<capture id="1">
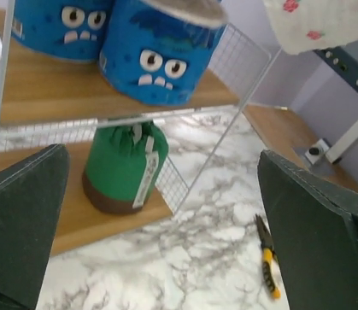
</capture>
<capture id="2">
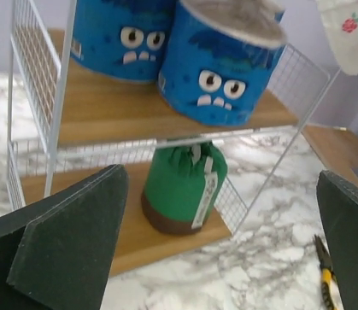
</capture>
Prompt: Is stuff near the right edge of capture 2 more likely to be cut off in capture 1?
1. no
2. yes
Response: 1

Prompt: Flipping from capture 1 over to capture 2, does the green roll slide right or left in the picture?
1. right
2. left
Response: 1

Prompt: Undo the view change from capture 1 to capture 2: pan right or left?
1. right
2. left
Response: 1

